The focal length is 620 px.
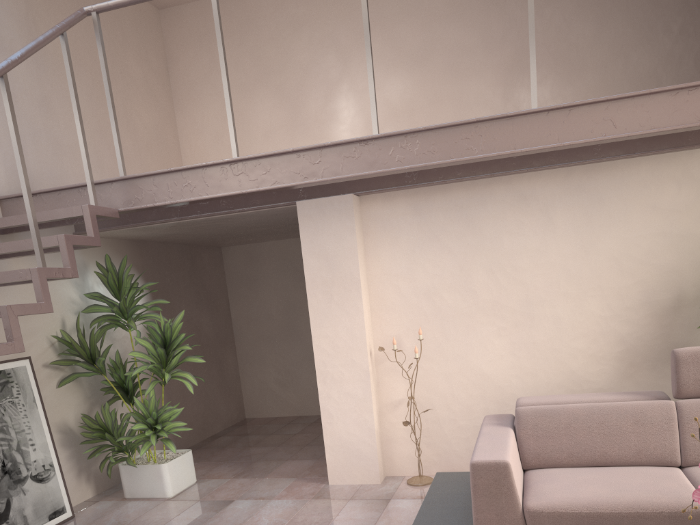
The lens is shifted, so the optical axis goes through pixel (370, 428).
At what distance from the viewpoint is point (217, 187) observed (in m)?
3.78

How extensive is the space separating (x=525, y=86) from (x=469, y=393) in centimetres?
304

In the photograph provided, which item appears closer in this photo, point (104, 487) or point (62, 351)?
point (62, 351)

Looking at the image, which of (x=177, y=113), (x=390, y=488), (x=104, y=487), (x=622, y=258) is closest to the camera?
(x=622, y=258)

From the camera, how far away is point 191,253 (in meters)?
6.52

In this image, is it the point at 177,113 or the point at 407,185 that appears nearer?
the point at 407,185

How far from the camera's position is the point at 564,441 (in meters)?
3.25

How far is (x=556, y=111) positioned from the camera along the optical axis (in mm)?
3238

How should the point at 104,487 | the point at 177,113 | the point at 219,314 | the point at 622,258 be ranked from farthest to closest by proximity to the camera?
the point at 219,314, the point at 177,113, the point at 104,487, the point at 622,258

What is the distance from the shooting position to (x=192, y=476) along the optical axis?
4.99m

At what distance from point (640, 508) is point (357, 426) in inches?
87.3

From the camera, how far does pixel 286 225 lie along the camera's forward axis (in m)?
5.55

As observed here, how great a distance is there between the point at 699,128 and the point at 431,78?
10.6 ft

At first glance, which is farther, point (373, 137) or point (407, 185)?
point (407, 185)

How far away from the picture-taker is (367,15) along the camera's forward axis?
3.35m

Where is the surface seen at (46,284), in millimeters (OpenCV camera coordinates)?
(-1748, -773, 3342)

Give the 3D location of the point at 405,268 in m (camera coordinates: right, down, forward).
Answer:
(0.24, -1.11, 4.32)

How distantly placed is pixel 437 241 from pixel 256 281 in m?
3.43

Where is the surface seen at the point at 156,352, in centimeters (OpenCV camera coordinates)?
(-159, -56, 458)

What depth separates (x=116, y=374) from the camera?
4773 mm

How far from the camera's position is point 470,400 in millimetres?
4427

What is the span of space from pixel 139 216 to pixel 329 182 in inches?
73.4

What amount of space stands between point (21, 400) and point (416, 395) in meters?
2.69
